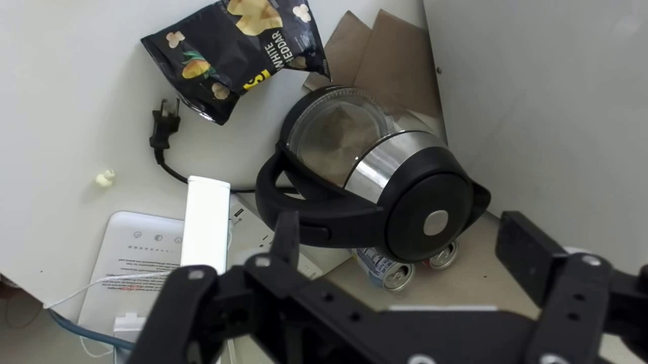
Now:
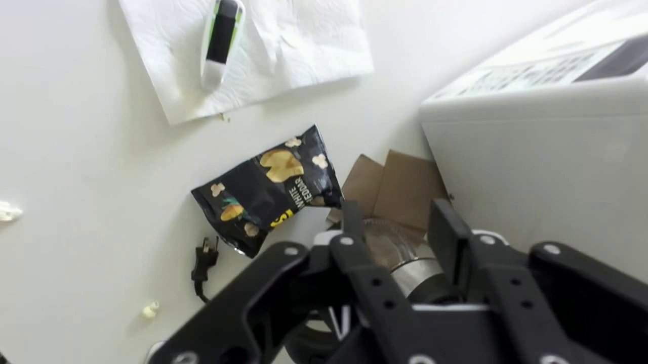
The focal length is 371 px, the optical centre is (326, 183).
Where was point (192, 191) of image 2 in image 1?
[142, 39]
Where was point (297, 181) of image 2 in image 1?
[275, 35]
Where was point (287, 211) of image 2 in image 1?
[263, 72]
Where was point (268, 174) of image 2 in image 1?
[238, 24]
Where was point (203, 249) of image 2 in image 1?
[162, 113]
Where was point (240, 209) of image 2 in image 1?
[205, 65]
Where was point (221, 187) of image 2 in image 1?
[180, 37]
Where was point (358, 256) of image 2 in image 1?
on the gripper
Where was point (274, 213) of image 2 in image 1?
[247, 73]
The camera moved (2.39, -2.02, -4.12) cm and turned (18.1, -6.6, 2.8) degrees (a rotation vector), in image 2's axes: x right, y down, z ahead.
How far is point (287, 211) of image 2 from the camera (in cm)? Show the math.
In image 1: (263, 72)
Lens distortion: small
Corrected for the turn = (263, 72) rotated by (-18.1, 6.6, -2.8) degrees = (306, 195)
Shift in x = 306 - 287 = 19 px
Pixels from centre = 306 - 326 = -20 px
Depth = (focal length × move right - pixels from centre × move ahead) / shift = (371 × 2.39 - (-20) × (-4.12)) / 19 = (886.69 - 82.4) / 19 = 804.29 / 19 = 42.3 cm
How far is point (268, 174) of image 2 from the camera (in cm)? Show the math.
In image 1: (238, 24)
Lens distortion: small
Corrected for the turn = (238, 24) rotated by (-18.1, 6.6, -2.8) degrees = (283, 155)
Shift in y = 155 - 174 = -19 px
Pixels from centre = 155 - 183 = -28 px
Depth = (focal length × move down - pixels from centre × move ahead) / shift = (371 × (-2.02) - (-28) × (-4.12)) / (-19) = (-749.42 - 115.36) / (-19) = -864.78 / (-19) = 45.5 cm
